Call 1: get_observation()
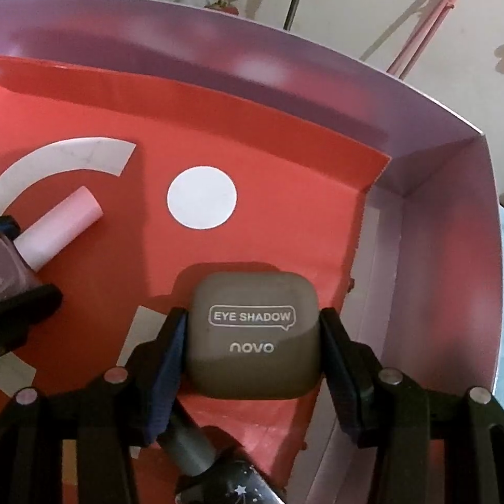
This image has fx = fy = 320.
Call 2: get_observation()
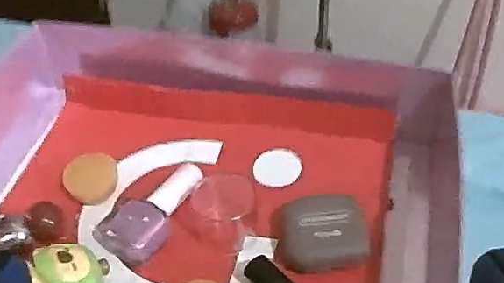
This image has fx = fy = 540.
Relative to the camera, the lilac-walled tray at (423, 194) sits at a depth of 34.0 centimeters.
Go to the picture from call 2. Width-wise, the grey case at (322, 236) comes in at 5.3 centimeters.
